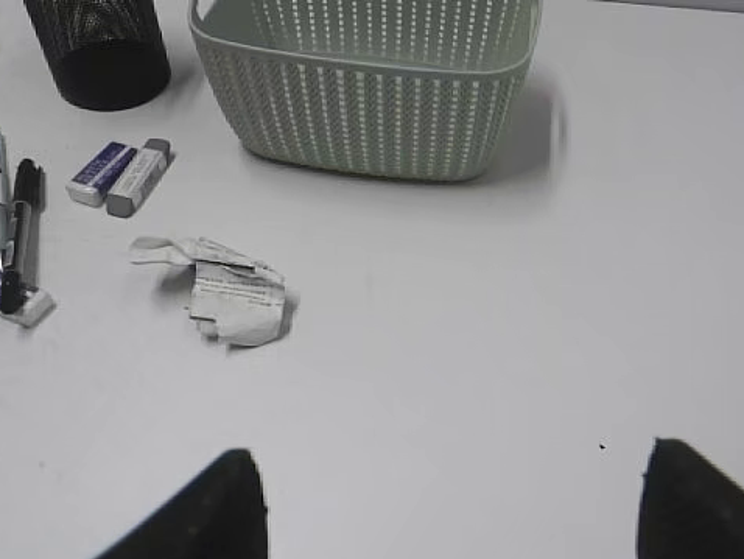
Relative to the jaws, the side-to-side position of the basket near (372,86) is 4.1 centimeters to the left.
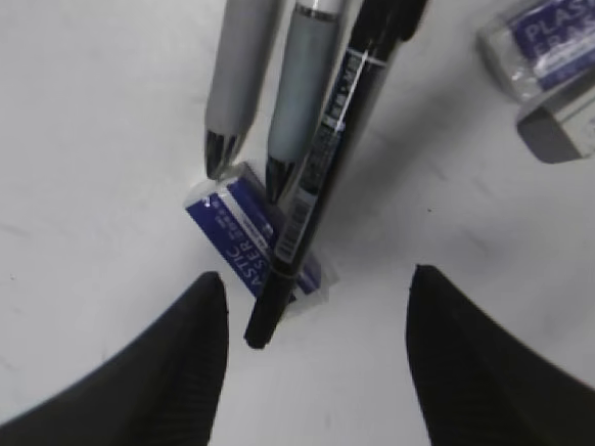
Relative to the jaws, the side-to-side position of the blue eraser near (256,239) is 1.8 centimeters to the left.
